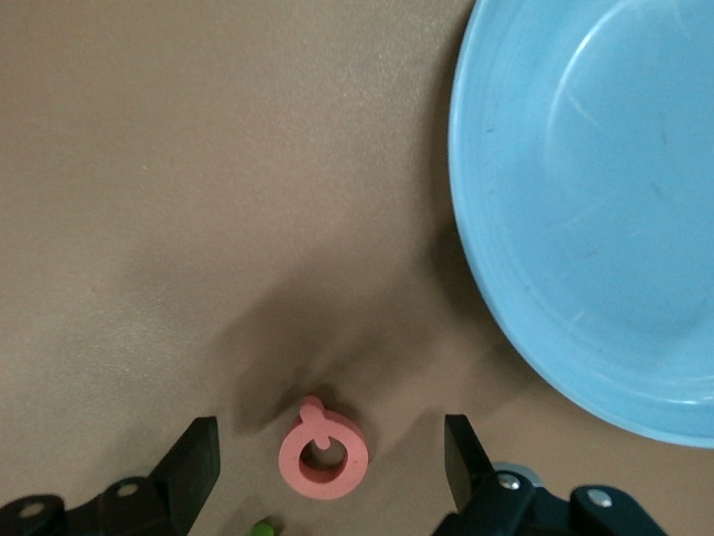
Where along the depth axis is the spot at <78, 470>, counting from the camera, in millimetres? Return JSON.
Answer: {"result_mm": 163}
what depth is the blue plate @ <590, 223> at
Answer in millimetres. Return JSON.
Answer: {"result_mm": 151}
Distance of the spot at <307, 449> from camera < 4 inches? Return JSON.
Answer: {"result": false}
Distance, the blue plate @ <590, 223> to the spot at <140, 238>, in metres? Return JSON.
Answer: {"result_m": 0.16}
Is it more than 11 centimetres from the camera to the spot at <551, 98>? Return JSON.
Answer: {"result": true}
